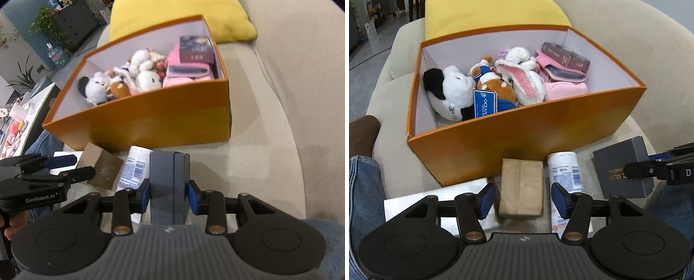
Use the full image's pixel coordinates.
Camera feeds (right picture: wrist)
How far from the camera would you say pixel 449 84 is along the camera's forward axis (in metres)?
0.205

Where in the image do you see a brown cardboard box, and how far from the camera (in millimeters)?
(520, 187), 140 millimeters

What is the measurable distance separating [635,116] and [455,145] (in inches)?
15.39

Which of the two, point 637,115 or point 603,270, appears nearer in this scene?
point 603,270

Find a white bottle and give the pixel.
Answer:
[565,174]

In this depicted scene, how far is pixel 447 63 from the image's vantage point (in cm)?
24.8

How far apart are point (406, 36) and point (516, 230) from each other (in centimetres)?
57.7

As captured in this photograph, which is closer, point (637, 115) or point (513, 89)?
point (513, 89)

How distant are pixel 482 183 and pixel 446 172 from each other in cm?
4.4

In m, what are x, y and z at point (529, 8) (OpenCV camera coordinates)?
(0.017, -0.342, 0.341)

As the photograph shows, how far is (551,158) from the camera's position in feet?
0.730

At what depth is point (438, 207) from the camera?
80 millimetres

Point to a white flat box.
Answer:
(441, 198)

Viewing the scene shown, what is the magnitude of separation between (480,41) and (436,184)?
0.235m

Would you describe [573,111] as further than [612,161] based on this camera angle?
No

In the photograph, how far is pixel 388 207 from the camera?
0.157 meters

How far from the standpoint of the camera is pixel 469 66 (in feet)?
0.894

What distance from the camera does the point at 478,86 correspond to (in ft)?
0.758

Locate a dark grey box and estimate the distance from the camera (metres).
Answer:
(621,166), 0.187 metres

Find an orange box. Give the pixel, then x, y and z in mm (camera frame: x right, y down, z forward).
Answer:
(523, 135), at (2, -4, 167)

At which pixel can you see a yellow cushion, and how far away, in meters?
(486, 15), 0.310 meters

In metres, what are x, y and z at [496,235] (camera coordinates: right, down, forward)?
(-0.010, 0.038, 0.060)

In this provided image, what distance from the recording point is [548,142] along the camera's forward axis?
7.91 inches
